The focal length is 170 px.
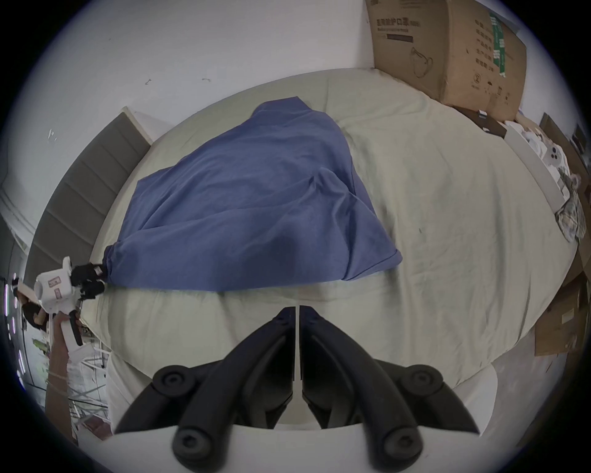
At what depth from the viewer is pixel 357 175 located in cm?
22.0

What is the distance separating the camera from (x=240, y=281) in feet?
0.624

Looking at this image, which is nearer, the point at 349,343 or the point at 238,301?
the point at 349,343

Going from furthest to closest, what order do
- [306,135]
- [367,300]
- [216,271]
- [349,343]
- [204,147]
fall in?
[204,147] → [306,135] → [216,271] → [367,300] → [349,343]

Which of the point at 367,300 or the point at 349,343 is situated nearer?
the point at 349,343

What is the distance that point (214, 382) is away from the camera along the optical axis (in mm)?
41

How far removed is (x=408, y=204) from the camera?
0.613 feet

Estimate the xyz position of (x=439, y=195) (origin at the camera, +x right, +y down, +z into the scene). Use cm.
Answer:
(19.6, -5.7, 18.1)

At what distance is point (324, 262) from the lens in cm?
17.6

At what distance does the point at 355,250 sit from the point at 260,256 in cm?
10.5

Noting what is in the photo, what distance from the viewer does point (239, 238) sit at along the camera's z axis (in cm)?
21.3

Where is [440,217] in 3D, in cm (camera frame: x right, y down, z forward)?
(18.0, -2.4, 16.8)

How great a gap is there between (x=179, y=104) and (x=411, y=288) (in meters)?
1.315

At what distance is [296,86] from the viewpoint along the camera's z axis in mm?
511

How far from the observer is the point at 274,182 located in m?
0.251

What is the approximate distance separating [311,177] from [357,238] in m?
0.110

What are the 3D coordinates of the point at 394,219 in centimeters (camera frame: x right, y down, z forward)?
(11.4, -2.0, 18.2)

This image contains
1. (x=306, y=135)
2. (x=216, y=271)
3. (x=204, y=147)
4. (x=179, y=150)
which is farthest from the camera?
(x=179, y=150)

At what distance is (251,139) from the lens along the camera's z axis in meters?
0.336

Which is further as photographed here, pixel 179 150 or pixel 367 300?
pixel 179 150

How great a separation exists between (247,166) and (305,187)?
0.133 m

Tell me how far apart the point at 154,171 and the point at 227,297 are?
591 millimetres

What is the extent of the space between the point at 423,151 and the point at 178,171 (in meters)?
0.548
